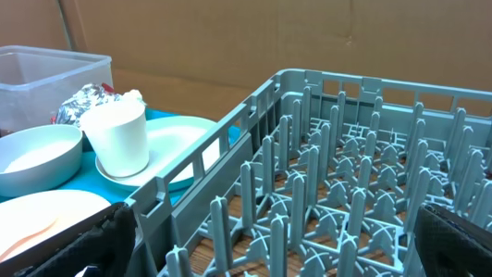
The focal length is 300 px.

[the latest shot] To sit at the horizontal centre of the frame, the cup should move right.
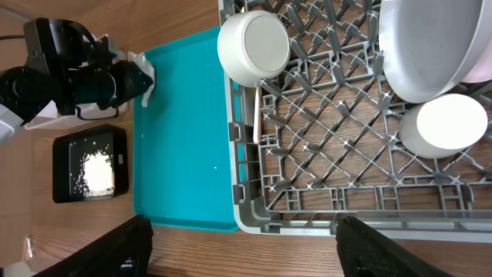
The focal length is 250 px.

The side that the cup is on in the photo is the right.
